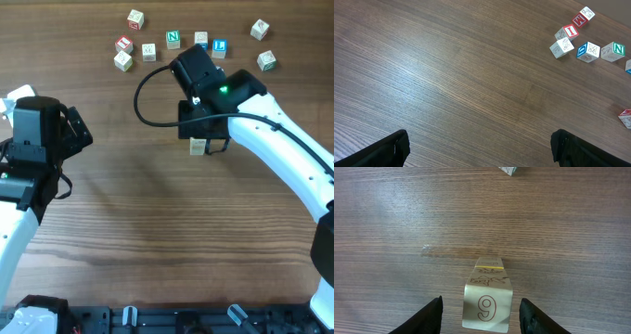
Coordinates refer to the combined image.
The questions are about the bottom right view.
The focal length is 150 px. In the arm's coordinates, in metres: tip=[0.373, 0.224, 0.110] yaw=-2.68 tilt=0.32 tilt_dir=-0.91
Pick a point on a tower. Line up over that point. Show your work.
Tower: pixel (488, 300)
Going straight down, the gripper lands at: (480, 305)
Offset right in the picture ≈ 0.005 m
Offset up in the picture ≈ 0.003 m
Picture right, in the arm's axes = (cos(yaw), sin(yaw)) = (cos(-2.68), sin(-2.68)) = (-0.895, -0.445)
Picture up, in the arm's axes = (-sin(yaw), cos(yaw)) = (0.445, -0.895)
Move = offset right * picture right + offset up * picture up = 0.005 * (-0.895, -0.445) + 0.003 * (0.445, -0.895) = (-0.003, -0.005) m
New position = tip + move = (0.373, 0.224) + (-0.003, -0.005) = (0.370, 0.219) m
Distance to move = sqrt((-0.003)^2 + (-0.005)^2) = 0.006 m
Lined up already (within 0.02 m)? 0.006 < 0.02, so yes
